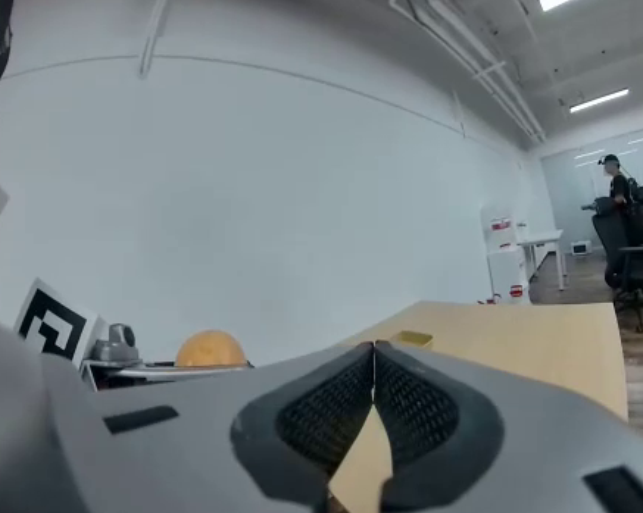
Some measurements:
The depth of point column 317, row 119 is 96 centimeters.
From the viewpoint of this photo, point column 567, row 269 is 213 centimeters away.
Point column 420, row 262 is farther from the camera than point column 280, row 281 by 37 centimeters.
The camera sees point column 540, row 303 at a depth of 169 centimeters.
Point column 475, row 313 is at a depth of 83 centimeters.
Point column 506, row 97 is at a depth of 163 centimeters.
